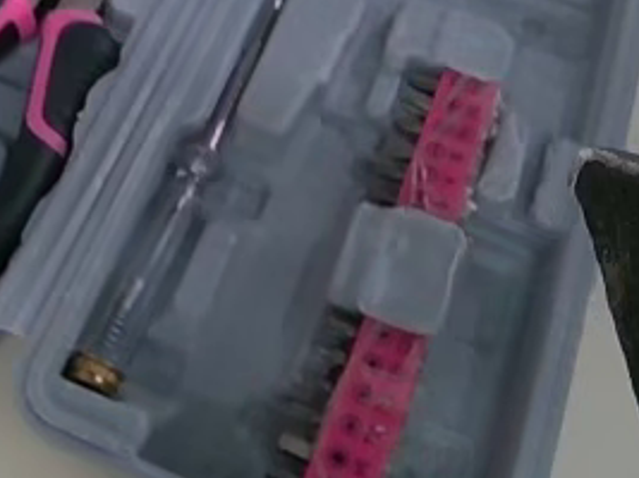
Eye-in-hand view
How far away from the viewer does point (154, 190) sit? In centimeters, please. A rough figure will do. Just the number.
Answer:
24
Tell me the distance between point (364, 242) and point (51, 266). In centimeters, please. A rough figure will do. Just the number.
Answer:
8
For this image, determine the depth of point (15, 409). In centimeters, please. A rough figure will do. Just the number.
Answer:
22
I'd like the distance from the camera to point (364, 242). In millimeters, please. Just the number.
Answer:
242
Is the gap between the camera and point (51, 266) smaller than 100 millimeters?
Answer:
no
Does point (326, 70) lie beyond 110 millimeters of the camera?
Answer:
yes
